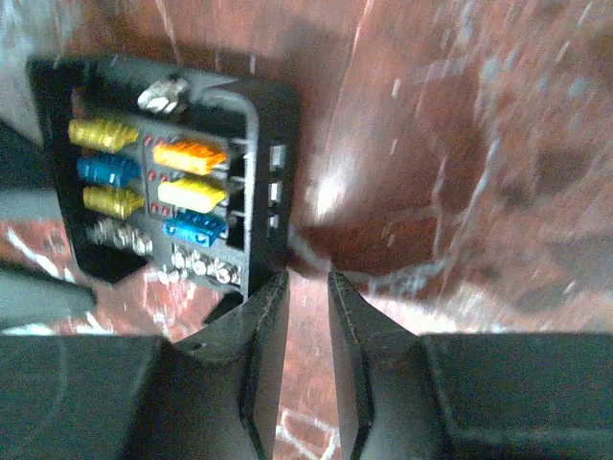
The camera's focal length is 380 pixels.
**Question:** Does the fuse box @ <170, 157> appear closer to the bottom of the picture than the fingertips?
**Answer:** no

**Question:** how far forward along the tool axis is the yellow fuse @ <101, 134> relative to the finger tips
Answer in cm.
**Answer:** 3 cm

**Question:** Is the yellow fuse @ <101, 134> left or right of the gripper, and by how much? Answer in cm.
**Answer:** left 7 cm

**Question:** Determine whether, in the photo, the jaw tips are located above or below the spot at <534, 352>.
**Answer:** above

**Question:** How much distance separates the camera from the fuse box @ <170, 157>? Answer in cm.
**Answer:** 12 cm

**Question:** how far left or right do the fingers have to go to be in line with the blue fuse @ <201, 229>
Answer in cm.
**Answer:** left 3 cm

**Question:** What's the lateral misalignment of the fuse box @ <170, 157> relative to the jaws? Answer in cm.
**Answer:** left 4 cm

